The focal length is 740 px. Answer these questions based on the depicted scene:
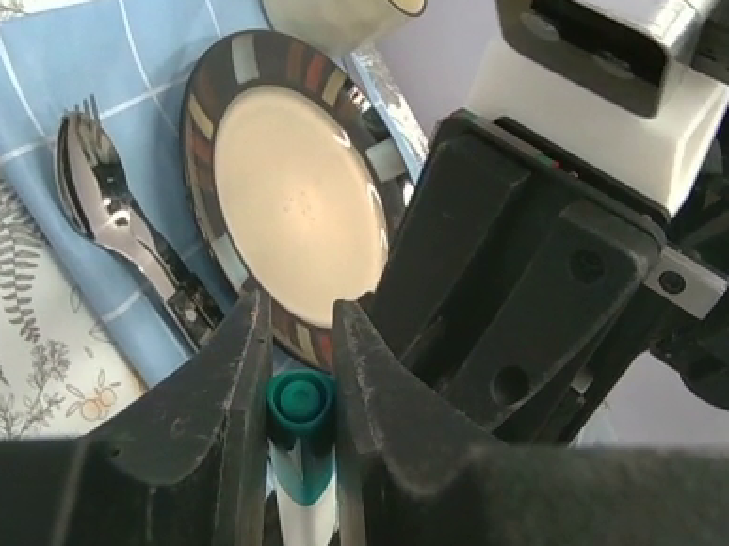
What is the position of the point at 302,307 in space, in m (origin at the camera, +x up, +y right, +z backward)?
(-0.019, -0.036, -0.423)

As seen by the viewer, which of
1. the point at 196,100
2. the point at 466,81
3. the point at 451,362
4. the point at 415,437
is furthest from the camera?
the point at 466,81

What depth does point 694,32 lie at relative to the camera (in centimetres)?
14.2

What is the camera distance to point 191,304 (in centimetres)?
35.8

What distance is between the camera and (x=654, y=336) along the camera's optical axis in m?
0.197

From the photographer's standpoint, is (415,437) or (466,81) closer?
(415,437)

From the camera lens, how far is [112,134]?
1.170ft

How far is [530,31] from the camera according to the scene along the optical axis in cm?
16.7

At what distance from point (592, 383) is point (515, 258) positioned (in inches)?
1.87

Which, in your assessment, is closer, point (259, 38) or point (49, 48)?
point (49, 48)

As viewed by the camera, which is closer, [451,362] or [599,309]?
[599,309]

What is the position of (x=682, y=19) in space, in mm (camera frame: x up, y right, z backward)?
(47, 59, -138)

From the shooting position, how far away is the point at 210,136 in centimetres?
39.5

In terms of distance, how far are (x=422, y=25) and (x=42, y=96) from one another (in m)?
0.410

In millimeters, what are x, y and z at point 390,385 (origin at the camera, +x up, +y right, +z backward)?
(-14, 3, -98)

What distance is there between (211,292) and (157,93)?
4.55 inches

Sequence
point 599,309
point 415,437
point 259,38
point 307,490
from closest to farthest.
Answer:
point 415,437 → point 307,490 → point 599,309 → point 259,38

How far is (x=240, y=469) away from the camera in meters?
0.078

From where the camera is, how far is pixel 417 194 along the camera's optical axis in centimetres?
18.5

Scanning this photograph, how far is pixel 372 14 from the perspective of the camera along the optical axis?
47.6 centimetres

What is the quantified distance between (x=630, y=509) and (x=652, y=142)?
15.5 cm

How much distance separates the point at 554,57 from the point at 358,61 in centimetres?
43.5
